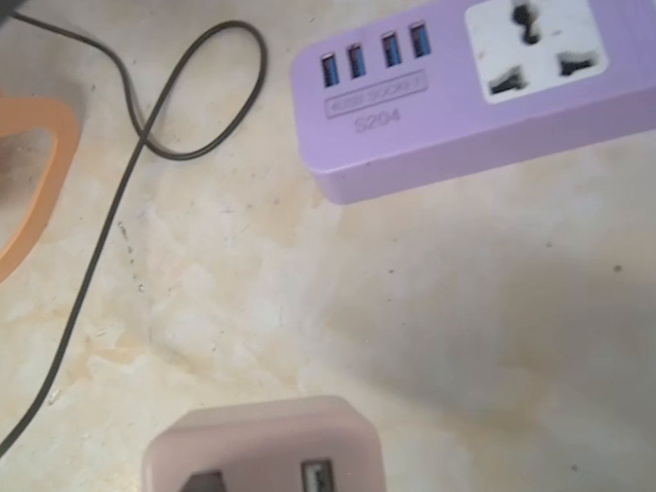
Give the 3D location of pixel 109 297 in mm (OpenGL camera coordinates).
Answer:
(-95, -21, -211)

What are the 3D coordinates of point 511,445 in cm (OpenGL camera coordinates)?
(5.4, -5.6, -16.5)

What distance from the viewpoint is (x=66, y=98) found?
23.7 cm

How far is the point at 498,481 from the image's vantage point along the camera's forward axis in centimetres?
16.4

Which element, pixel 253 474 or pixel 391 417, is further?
pixel 391 417

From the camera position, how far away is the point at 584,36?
5.85 inches

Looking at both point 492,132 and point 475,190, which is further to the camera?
point 475,190

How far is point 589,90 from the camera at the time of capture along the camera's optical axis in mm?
147

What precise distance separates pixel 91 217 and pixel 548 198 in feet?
0.605

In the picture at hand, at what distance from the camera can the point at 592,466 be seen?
0.159 meters

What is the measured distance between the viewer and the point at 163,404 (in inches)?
7.73

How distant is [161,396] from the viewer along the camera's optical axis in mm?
197

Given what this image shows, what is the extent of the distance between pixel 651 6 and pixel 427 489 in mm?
144

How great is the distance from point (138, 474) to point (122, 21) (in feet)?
0.632

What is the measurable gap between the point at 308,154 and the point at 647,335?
0.365 ft

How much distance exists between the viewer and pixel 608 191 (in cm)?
17.1

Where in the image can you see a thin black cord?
(98,253)

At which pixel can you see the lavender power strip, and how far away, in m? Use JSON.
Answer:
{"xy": [585, 38], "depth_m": 0.148}

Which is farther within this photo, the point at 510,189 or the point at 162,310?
the point at 162,310
